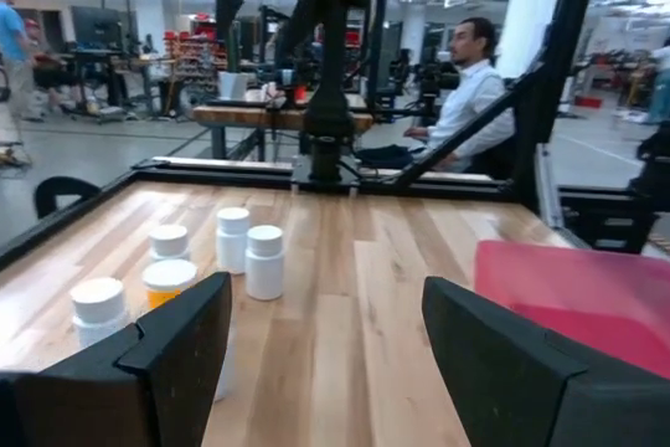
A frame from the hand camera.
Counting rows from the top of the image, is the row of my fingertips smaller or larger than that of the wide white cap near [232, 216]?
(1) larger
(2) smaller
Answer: 1
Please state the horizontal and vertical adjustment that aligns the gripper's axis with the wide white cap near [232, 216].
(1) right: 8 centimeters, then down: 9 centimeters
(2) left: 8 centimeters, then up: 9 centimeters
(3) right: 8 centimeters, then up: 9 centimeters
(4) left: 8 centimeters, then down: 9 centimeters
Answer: 4
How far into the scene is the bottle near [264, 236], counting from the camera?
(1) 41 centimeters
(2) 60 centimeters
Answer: 1
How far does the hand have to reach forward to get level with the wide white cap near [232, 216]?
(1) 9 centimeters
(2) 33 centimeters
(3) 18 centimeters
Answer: 2
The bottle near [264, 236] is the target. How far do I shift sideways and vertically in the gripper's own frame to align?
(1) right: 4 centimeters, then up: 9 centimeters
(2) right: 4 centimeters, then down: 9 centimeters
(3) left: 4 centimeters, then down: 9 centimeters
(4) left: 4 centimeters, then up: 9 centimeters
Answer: 3
